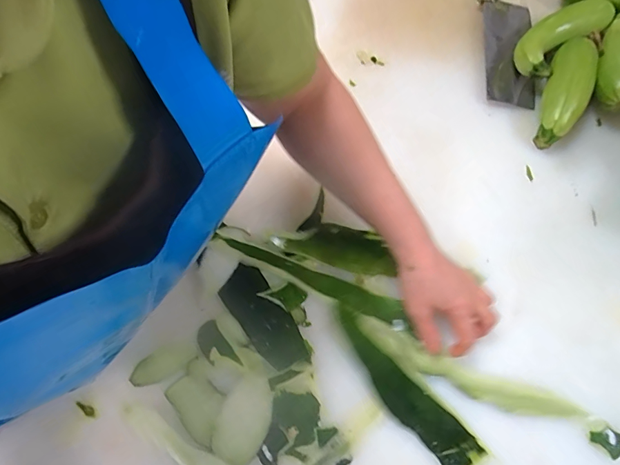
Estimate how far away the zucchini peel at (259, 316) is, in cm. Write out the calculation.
Edge pixels: (238, 264), (305, 360)
True span ≈ 13.0 cm
Apparent span = √((305 - 238)² + (360 - 264)²) = 117 px
Focal length ≈ 400 px
Depth = focal length × true span / apparent span = 400 × 13.0 / 117 = 44.4 cm
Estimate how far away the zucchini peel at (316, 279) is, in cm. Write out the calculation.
Edge pixels: (222, 240), (404, 311)
True span ≈ 22.2 cm
Apparent span = √((404 - 222)² + (311 - 240)²) = 195 px
Depth = focal length × true span / apparent span = 400 × 22.2 / 195 = 45.5 cm
